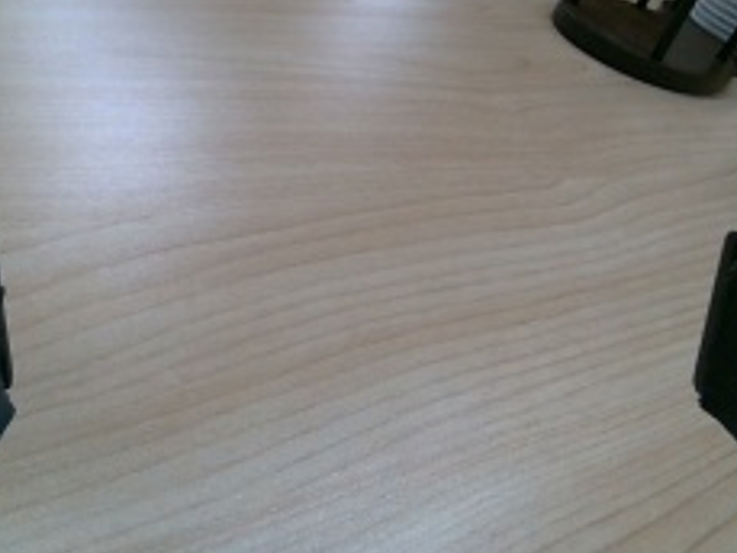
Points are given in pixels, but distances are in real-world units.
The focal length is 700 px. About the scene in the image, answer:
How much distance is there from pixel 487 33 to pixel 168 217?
24.9 centimetres

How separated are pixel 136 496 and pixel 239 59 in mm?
190

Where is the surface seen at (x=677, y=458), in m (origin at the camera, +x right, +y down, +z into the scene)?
(0.076, 0.045, 0.188)

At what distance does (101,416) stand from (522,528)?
0.300ft

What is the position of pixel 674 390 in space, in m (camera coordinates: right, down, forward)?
(0.084, 0.031, 0.207)

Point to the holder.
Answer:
[661, 27]

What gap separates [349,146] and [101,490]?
0.503ft

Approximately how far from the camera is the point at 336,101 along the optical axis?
10.58 inches

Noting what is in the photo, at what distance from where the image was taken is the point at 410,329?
0.619 feet

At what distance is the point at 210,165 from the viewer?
0.696 feet

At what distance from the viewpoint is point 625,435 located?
18.7cm

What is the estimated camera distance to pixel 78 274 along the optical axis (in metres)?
0.162

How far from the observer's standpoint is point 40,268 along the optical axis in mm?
159

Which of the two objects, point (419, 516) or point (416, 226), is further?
point (416, 226)

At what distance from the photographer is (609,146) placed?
12.52 inches

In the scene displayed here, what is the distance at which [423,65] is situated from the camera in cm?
31.9

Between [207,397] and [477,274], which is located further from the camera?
[477,274]
